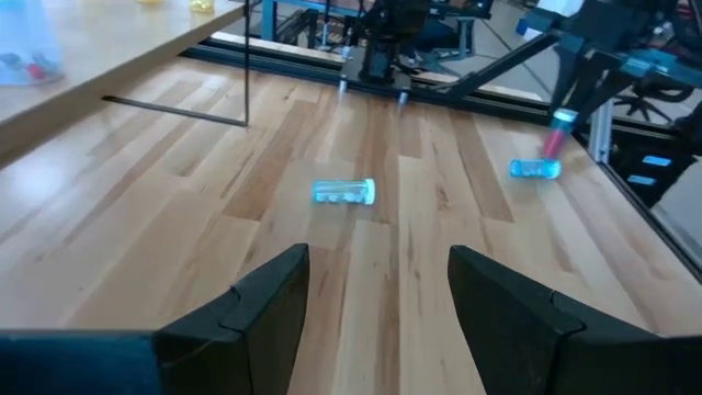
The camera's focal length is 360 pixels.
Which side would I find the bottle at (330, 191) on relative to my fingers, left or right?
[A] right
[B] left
[B] left
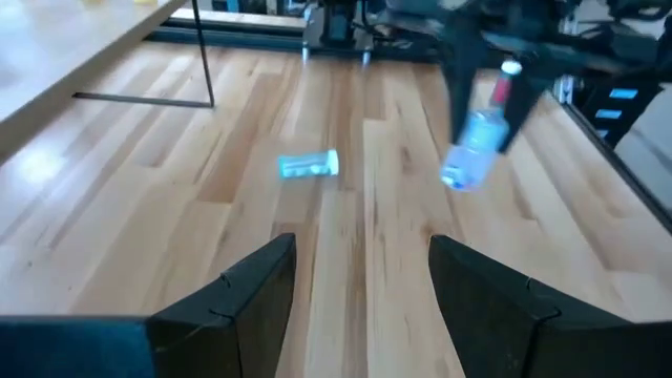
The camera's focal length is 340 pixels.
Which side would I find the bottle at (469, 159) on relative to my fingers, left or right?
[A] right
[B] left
[A] right
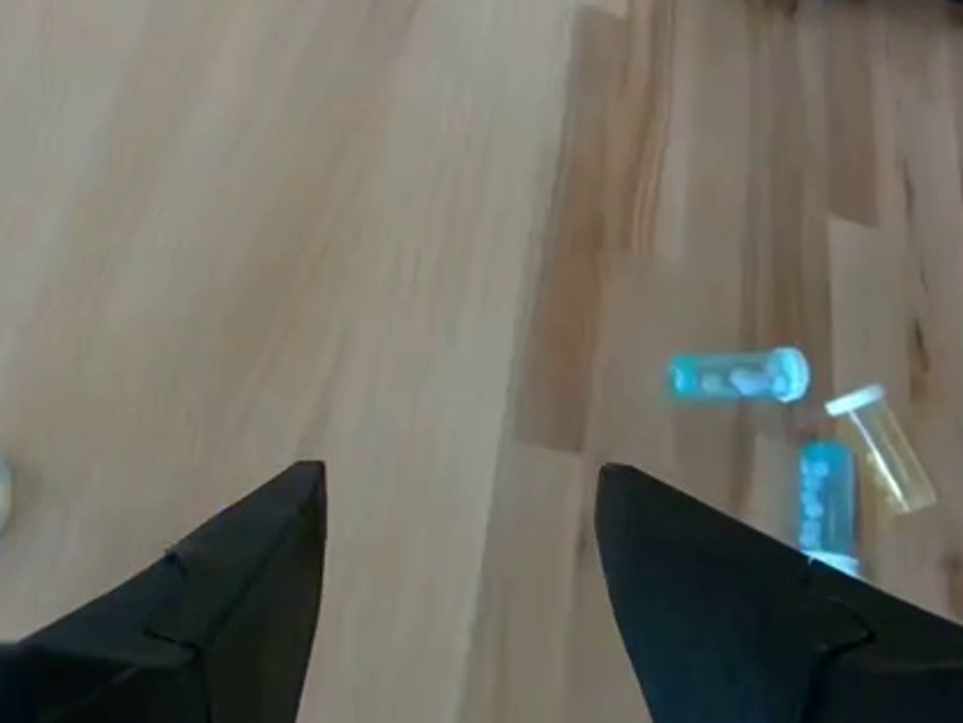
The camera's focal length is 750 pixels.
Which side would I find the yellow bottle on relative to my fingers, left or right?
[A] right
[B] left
[A] right
